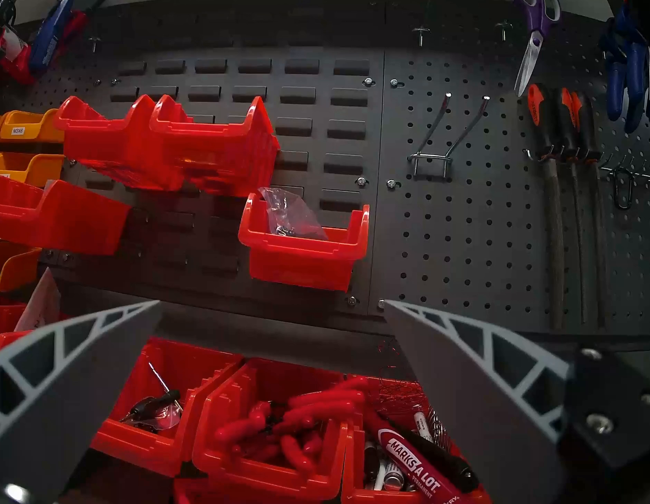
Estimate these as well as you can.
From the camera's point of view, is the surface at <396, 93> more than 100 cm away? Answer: no
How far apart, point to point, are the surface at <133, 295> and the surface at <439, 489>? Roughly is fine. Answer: 41 cm
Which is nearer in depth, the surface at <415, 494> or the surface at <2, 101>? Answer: the surface at <415, 494>
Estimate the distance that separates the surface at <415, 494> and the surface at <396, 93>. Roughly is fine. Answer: 45 cm
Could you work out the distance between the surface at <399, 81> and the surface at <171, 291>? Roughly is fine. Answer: 43 cm
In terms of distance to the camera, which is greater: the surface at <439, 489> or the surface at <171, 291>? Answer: the surface at <171, 291>
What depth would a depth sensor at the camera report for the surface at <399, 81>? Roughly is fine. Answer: 46 cm
